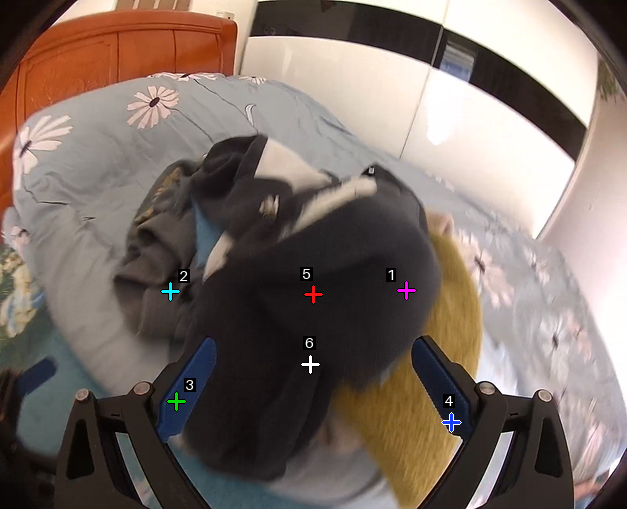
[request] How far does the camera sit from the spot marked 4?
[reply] 0.064 metres
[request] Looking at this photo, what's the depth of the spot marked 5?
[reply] 0.128 metres
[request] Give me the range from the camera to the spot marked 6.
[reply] 0.140 metres
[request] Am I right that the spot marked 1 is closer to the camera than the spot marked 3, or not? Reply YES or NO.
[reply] NO
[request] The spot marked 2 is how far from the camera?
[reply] 0.207 metres
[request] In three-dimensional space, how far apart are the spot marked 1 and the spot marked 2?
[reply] 0.208 metres
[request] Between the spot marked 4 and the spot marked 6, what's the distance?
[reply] 0.092 metres
